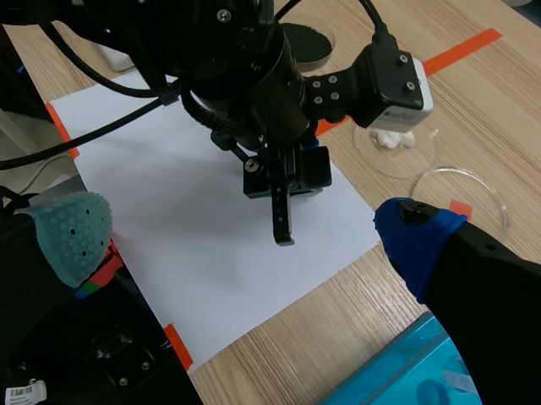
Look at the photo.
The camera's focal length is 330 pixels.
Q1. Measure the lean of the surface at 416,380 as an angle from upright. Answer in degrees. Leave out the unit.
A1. 69

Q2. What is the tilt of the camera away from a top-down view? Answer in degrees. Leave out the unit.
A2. 25

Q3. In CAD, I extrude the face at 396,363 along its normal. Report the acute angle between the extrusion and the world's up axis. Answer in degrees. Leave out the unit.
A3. 1

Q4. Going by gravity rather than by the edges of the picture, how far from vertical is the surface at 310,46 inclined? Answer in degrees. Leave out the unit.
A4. 88

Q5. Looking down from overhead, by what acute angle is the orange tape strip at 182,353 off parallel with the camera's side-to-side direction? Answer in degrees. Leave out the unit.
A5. 55

